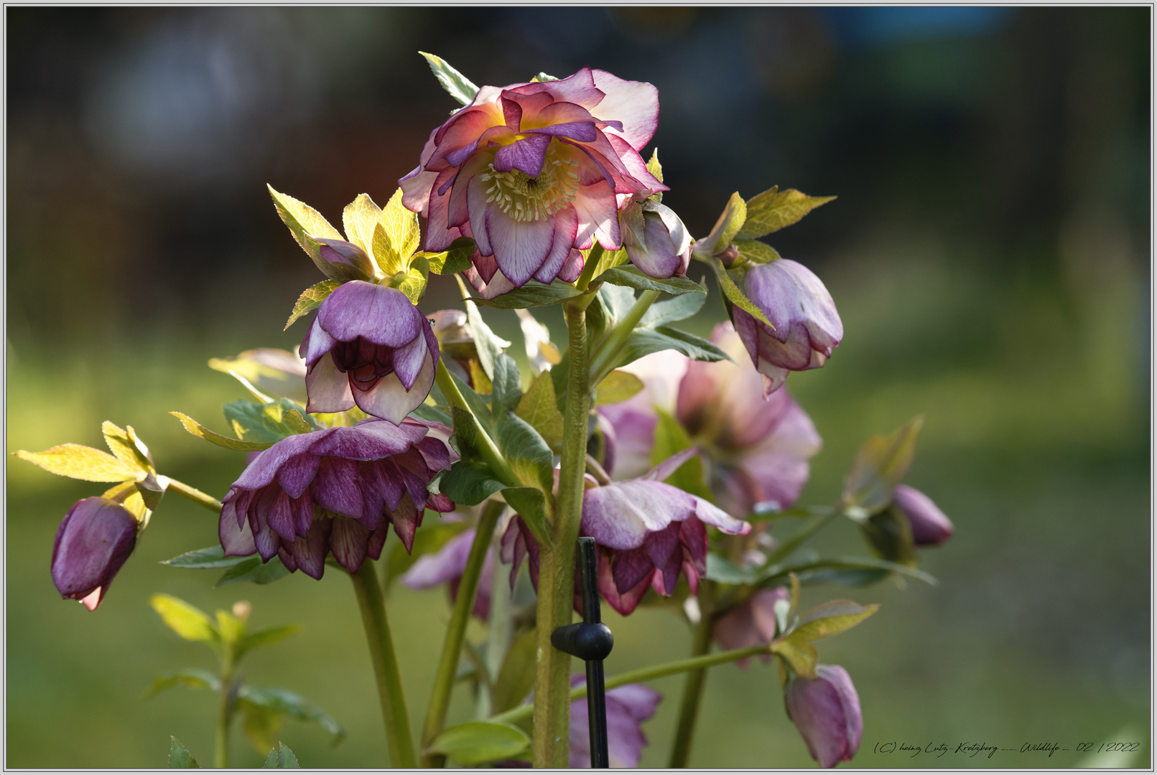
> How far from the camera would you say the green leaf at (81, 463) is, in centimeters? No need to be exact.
37 centimeters from the camera.
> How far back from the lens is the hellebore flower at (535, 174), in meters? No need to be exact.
Around 0.33 meters.
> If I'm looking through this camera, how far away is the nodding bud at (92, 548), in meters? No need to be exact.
It's roughly 0.35 meters from the lens.
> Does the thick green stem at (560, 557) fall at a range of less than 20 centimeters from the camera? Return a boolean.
False
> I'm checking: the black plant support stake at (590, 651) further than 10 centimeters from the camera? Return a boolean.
True
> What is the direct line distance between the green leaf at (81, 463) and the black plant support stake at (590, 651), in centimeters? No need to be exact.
Approximately 14 centimeters.
